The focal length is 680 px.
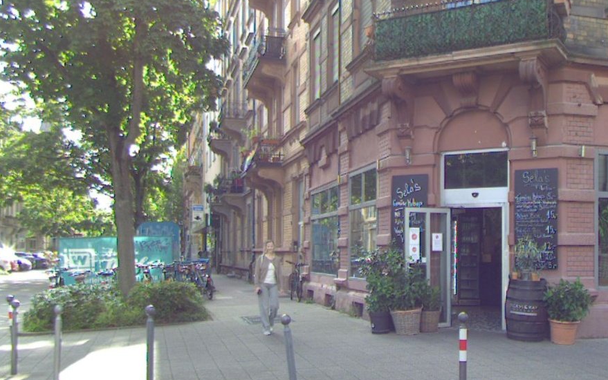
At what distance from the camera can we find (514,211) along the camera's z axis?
1121cm

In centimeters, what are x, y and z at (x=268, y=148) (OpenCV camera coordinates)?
(-135, -154, 2709)

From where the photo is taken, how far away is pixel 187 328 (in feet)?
41.3

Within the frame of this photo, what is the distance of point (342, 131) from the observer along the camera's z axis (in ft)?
51.4

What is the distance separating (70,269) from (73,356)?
40.0 feet

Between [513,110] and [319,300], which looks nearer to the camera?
[513,110]

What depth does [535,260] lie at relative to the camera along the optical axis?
11.1 metres

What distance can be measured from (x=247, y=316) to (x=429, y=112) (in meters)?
5.54

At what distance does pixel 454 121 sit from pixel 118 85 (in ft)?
25.3

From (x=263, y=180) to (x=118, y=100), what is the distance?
10.5m

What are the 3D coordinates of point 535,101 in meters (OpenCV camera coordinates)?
(3.82, -1.40, 11.07)

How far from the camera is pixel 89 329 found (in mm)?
13171

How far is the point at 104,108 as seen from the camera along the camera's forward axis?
15.3 meters

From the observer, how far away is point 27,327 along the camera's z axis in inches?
551

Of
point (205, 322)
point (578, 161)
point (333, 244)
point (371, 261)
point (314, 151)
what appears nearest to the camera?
point (578, 161)

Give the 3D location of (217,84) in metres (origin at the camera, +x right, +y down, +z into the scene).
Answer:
(-1.51, -1.79, 12.46)

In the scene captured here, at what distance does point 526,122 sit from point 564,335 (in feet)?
11.2

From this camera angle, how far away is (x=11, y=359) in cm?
1003

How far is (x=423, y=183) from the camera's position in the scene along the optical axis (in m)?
12.2

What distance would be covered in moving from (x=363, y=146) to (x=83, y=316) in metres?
6.69

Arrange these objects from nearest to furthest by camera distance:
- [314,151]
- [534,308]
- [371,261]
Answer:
1. [534,308]
2. [371,261]
3. [314,151]

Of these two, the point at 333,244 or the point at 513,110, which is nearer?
the point at 513,110
